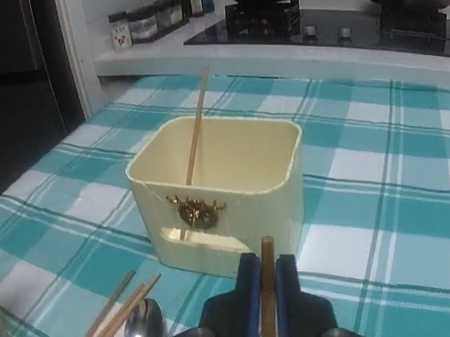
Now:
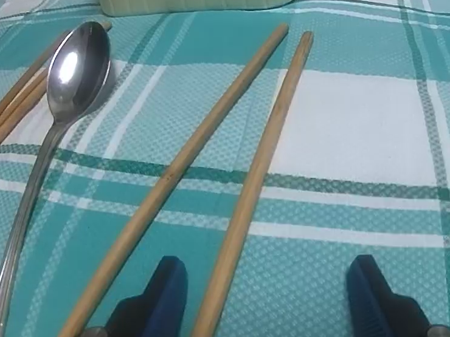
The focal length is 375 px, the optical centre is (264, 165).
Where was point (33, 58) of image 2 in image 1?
[110, 291]
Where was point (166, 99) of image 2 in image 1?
out of view
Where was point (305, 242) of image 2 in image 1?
out of view
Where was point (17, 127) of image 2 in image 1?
out of view
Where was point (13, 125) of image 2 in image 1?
out of view
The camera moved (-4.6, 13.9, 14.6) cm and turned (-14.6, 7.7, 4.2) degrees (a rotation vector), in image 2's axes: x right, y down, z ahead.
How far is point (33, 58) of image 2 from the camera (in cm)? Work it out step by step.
Same point in image 1: (110, 291)
Lens distortion: too large to triangulate
Estimated depth ≈ 23.5 cm
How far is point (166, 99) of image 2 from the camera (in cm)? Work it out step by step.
Same point in image 1: out of view, so can't triangulate
Estimated depth ≈ 18.9 cm
